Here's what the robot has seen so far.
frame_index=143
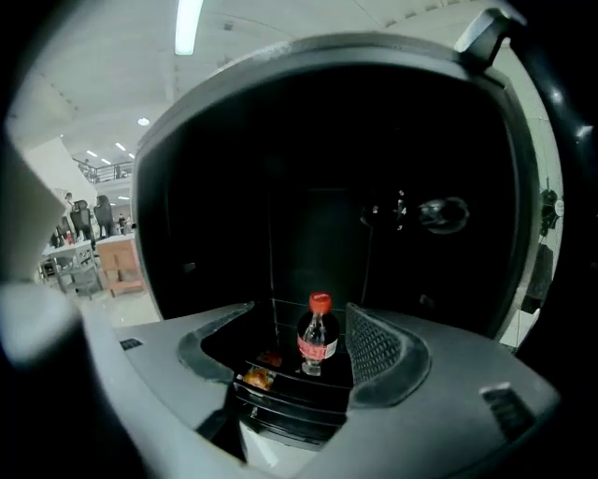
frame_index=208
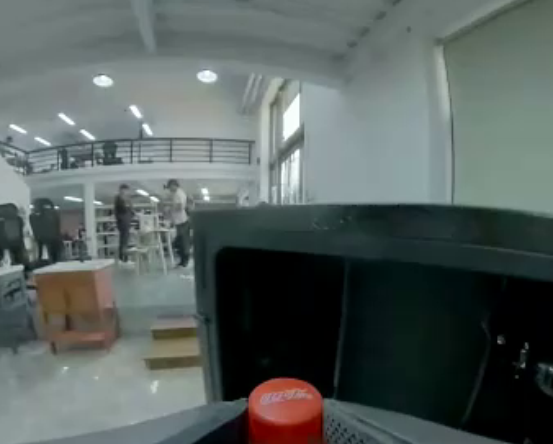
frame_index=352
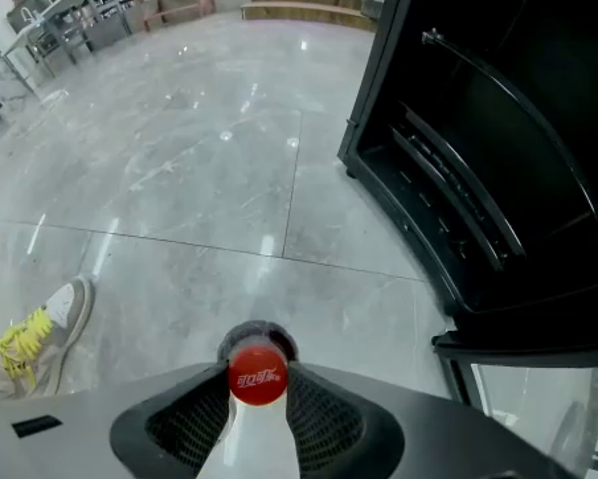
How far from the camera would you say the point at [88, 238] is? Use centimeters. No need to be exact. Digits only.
28
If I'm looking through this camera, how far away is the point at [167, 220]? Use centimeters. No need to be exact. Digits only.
32
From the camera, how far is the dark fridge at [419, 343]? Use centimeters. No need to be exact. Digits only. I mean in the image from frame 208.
38
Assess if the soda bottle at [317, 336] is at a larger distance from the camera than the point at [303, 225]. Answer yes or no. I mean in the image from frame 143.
No
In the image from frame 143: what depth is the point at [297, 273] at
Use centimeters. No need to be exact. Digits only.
41
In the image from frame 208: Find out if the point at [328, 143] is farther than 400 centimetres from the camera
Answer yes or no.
No
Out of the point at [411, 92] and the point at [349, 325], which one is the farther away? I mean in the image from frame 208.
point at [411, 92]
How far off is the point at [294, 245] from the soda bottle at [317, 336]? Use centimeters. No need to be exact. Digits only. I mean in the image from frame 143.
27
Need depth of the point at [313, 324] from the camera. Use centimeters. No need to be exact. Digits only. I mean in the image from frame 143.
17
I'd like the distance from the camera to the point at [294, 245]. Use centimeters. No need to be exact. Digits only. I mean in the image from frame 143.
41
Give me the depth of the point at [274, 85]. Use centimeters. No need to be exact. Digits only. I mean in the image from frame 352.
53
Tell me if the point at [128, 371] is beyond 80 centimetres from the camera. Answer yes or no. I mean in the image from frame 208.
Yes
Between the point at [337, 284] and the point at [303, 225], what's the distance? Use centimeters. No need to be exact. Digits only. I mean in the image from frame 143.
19
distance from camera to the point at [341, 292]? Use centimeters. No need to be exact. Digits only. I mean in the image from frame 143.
38
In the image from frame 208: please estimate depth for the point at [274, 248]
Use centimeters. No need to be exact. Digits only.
19
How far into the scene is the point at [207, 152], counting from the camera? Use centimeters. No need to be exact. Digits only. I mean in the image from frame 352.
39
